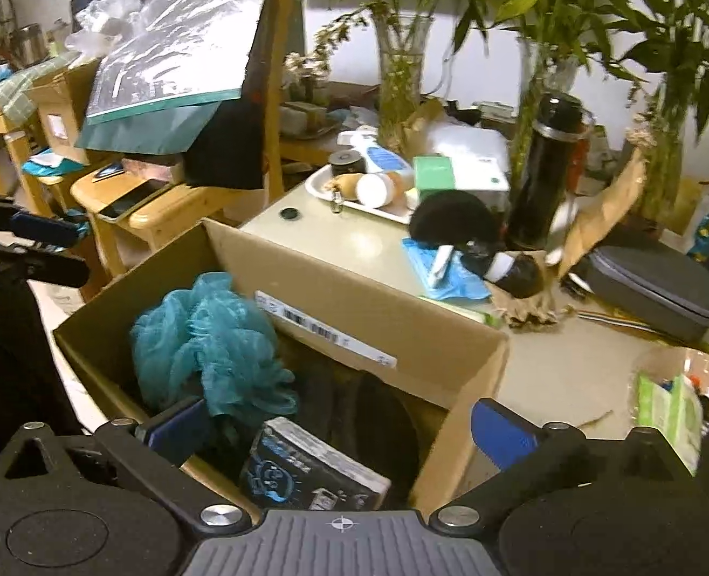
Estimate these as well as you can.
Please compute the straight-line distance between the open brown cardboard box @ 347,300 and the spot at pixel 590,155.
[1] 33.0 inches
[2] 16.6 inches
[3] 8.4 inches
1
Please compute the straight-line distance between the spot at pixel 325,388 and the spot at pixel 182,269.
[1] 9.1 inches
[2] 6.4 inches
2
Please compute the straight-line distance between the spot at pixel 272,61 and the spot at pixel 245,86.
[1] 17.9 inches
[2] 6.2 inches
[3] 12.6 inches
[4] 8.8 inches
2
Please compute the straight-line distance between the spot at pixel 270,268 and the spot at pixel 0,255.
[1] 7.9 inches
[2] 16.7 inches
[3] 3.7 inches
1
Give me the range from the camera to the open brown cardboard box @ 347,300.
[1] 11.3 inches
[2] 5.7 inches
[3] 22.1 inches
1
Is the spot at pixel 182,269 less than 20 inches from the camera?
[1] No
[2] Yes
2
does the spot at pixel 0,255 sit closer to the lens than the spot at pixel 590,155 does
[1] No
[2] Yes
2
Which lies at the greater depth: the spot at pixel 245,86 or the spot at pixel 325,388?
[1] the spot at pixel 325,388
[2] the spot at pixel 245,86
2
